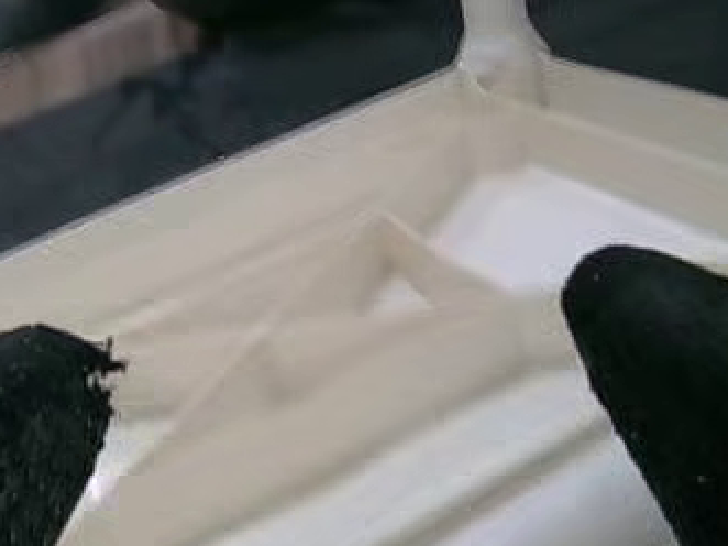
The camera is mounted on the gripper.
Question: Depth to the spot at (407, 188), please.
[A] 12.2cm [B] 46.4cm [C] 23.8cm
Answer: B

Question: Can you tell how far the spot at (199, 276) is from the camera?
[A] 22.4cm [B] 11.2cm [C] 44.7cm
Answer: C

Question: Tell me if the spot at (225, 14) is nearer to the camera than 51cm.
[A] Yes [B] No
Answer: B

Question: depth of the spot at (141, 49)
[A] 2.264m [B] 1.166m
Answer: B

